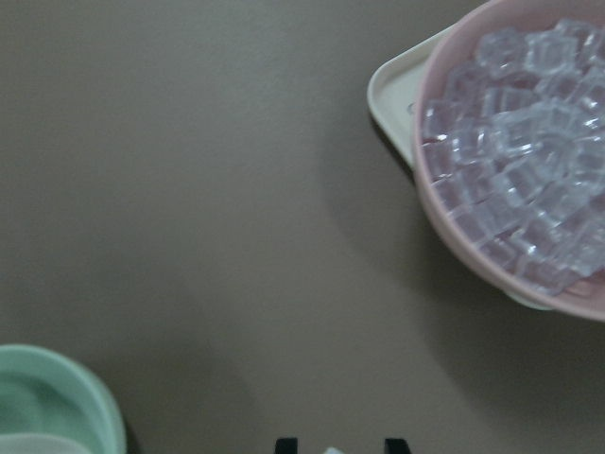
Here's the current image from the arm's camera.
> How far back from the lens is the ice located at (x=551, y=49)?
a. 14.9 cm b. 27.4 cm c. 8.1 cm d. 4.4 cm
b
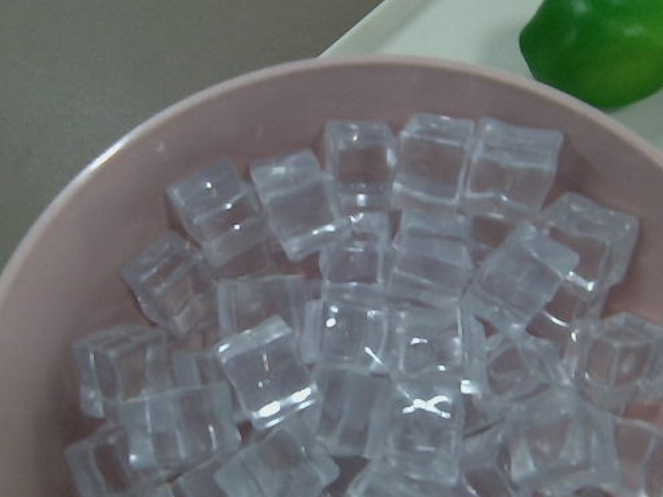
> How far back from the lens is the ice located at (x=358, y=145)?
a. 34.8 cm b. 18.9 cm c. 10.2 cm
b
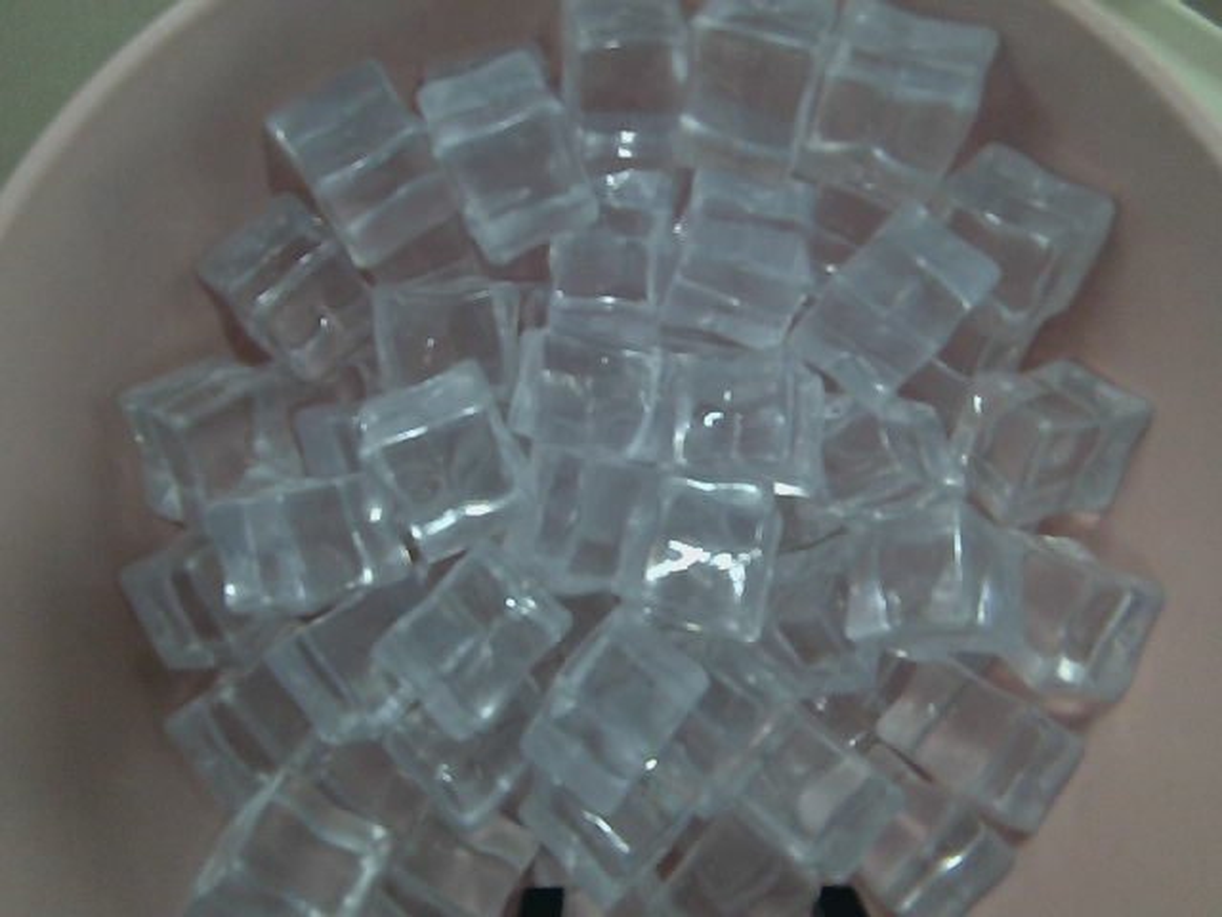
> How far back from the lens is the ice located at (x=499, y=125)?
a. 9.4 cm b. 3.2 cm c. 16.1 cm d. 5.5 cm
c
